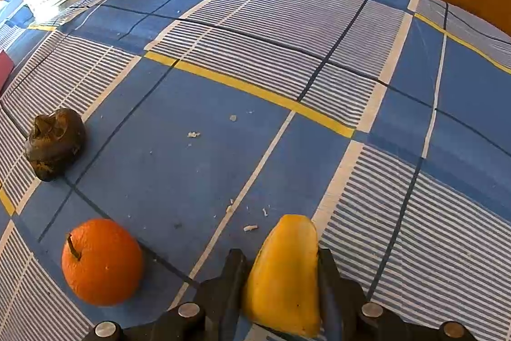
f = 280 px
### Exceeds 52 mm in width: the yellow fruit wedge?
No.

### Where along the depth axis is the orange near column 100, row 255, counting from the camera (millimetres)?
92

